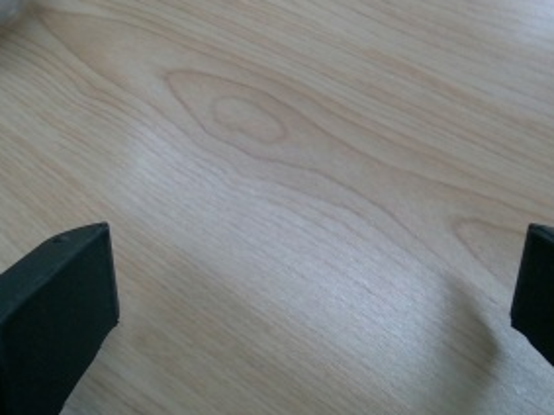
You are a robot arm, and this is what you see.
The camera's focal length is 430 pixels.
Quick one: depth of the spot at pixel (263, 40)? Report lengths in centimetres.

Approx. 14.4 cm.

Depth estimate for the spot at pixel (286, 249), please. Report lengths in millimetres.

Approx. 112 mm.

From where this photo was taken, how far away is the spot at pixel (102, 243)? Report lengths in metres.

Approx. 0.081 m.

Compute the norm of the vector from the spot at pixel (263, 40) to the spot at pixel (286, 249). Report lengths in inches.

Approx. 3.0 in.

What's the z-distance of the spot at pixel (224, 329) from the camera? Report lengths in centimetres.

Approx. 10.3 cm.

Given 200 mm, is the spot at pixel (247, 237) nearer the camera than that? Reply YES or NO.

YES.

